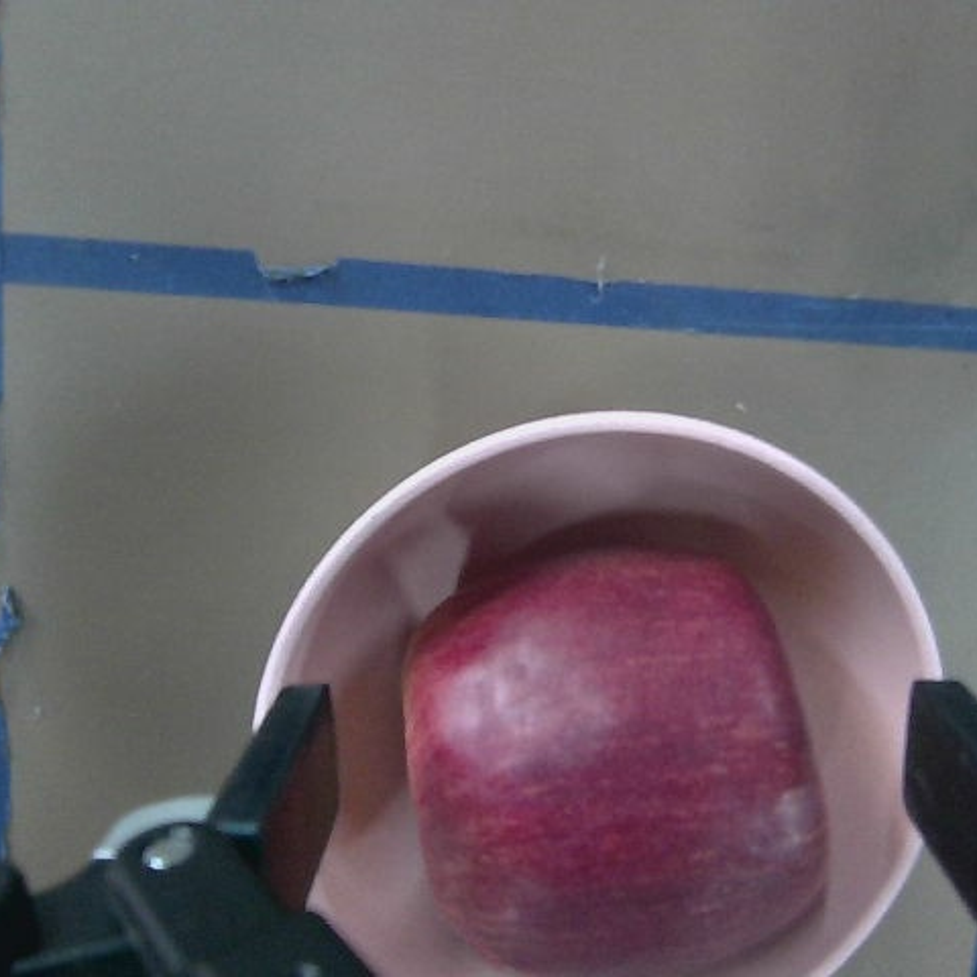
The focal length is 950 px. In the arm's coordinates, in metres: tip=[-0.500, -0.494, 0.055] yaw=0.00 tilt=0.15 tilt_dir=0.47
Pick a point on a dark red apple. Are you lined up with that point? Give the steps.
Dark red apple: pixel (613, 754)
Spot straight below the gripper: (616, 715)
Offset right in the picture ≈ -0.002 m
Offset up in the picture ≈ -0.003 m
Picture right, in the arm's axes = (cos(yaw), sin(yaw)) = (cos(0.00), sin(0.00)) = (1.000, 0.000)
Picture up, in the arm's axes = (-sin(yaw), cos(yaw)) = (0.000, 1.000)
Move = offset right · picture right + offset up · picture up = -0.002 · (1.000, 0.000) + (-0.003) · (0.000, 1.000) = (-0.002, -0.003) m
Target = tip + move = (-0.500, -0.494) + (-0.002, -0.003) = (-0.502, -0.497) m
Length of the move = √((-0.002)² + (-0.003)²) = 0.004 m
Lined up (within 0.02 m)? 0.004 < 0.02, so yes
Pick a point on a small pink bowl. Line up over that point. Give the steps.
Small pink bowl: pixel (371, 548)
Spot straight below the gripper: (616, 715)
Offset right in the picture ≈ -0.041 m
Offset up in the picture ≈ 0.025 m
Picture right, in the arm's axes = (cos(yaw), sin(yaw)) = (cos(0.00), sin(0.00)) = (1.000, 0.000)
Picture up, in the arm's axes = (-sin(yaw), cos(yaw)) = (0.000, 1.000)
Move = offset right · picture right + offset up · picture up = -0.041 · (1.000, 0.000) + 0.025 · (0.000, 1.000) = (-0.041, 0.025) m
Target = tip + move = (-0.500, -0.494) + (-0.041, 0.025) = (-0.541, -0.469) m
Length of the move = √((-0.041)² + 0.025²) = 0.048 m
Lined up before the move (within 0.02 m)? 0.048 ≥ 0.02, so no
